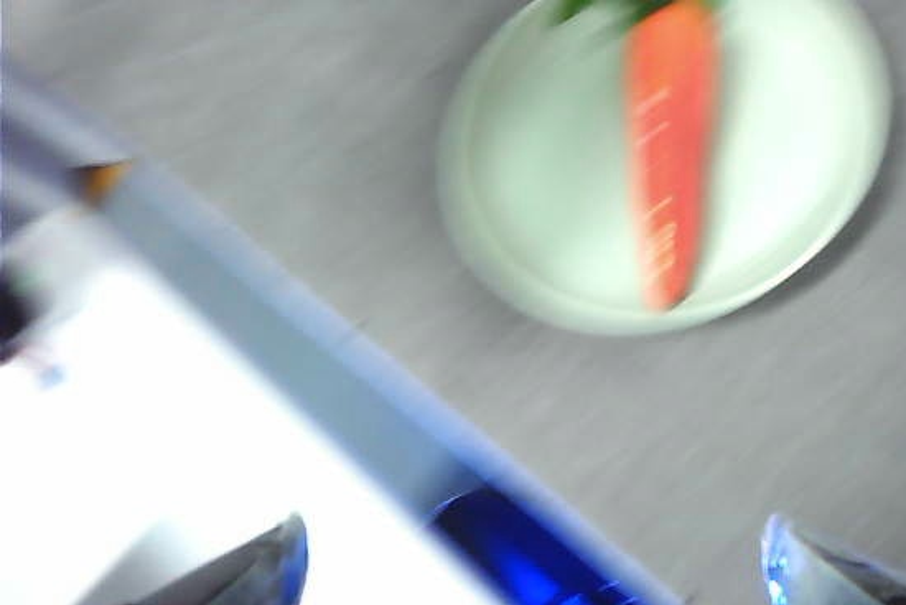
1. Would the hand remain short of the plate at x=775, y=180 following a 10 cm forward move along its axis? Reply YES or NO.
YES
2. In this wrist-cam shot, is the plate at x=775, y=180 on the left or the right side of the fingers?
I'm going with right.
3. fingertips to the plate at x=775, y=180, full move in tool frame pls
You'd move 10.9 cm to the right, 4.0 cm up and 24.2 cm forward.
